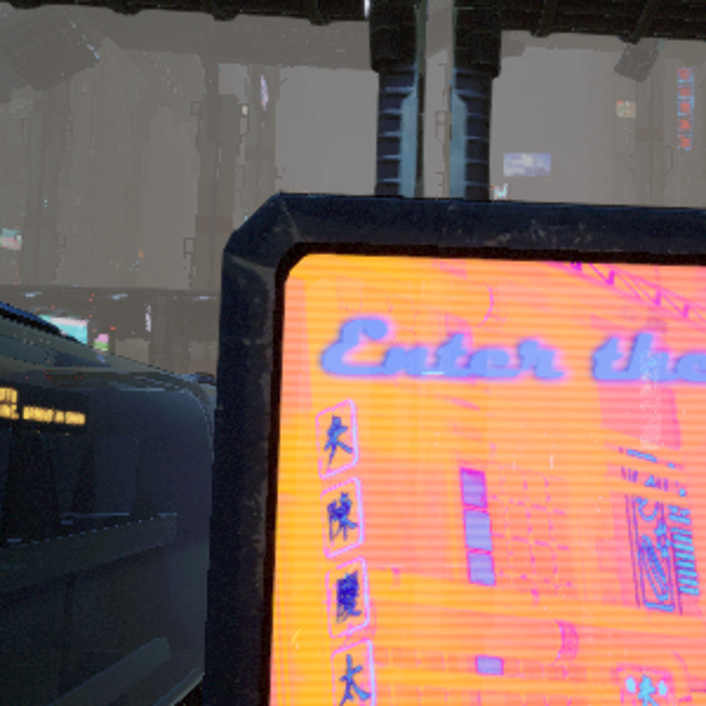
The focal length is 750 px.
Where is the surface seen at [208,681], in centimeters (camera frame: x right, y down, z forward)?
(-38, 90, 212)

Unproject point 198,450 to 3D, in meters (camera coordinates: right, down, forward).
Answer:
(-1.49, 1.03, 8.13)

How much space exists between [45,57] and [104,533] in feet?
160

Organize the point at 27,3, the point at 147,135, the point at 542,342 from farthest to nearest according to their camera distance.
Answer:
the point at 147,135, the point at 542,342, the point at 27,3

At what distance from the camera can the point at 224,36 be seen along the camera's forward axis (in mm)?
46884

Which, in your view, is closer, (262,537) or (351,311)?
(262,537)

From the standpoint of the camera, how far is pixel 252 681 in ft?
6.92

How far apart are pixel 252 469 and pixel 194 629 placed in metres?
6.32

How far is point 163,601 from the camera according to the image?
795cm

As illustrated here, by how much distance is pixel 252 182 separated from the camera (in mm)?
61776

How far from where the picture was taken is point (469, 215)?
2.23 metres

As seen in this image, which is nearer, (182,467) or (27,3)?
(182,467)

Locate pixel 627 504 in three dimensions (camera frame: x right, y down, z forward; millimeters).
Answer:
(18946, 10546, 48787)

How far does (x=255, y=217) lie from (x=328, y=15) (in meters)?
9.73

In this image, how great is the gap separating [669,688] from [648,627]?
519 cm

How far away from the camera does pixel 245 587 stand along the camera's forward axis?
2.15 metres

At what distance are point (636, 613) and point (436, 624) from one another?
5655 mm

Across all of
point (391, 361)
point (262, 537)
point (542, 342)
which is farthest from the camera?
point (542, 342)

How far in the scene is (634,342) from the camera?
36.9 meters

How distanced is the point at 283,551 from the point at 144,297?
39702 mm

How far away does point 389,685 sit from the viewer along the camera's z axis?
7.44 metres

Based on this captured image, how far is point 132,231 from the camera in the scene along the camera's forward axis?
3207 inches

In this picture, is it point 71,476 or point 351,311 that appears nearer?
point 71,476
